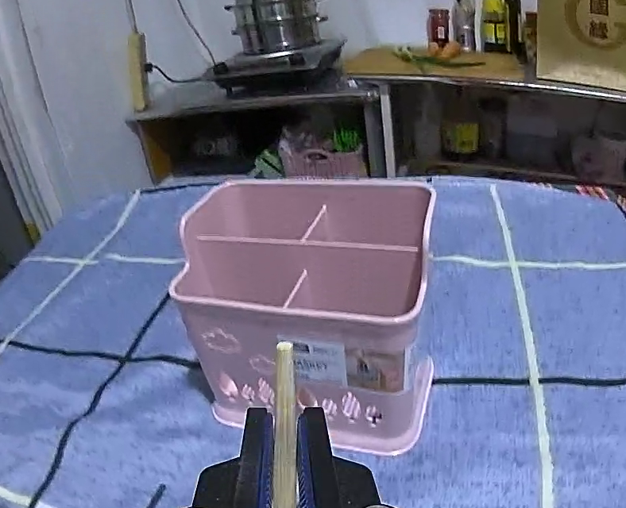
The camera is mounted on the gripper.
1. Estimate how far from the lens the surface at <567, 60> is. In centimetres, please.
96.3
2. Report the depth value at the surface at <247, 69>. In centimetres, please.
122.3
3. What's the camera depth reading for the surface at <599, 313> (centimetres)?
36.5
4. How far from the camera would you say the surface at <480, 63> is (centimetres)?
114.3
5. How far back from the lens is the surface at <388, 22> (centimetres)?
144.8
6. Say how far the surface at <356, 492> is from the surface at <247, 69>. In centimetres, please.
127.1
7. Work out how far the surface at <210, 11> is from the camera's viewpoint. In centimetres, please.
158.5
